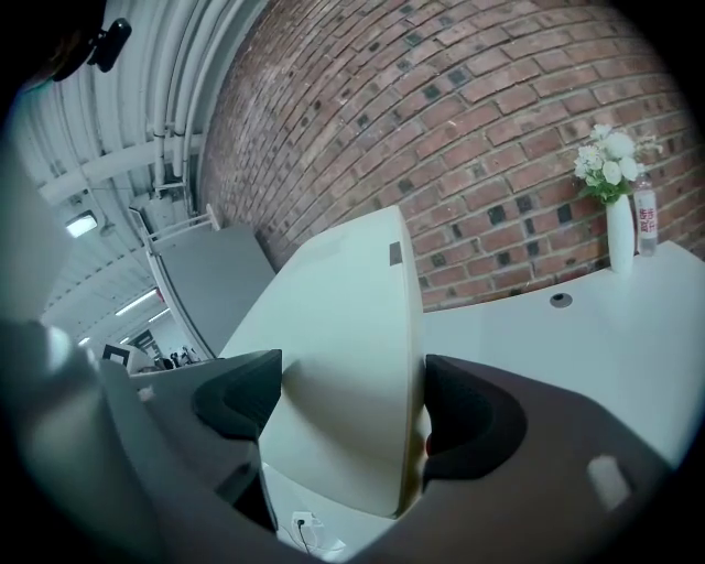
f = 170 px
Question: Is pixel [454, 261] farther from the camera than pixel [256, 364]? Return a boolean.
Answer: True

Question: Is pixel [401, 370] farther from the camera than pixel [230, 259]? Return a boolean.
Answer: False

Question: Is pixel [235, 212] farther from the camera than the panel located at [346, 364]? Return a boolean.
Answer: True

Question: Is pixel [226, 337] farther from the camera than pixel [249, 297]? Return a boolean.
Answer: False

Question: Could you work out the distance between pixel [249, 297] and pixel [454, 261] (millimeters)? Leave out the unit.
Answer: 895

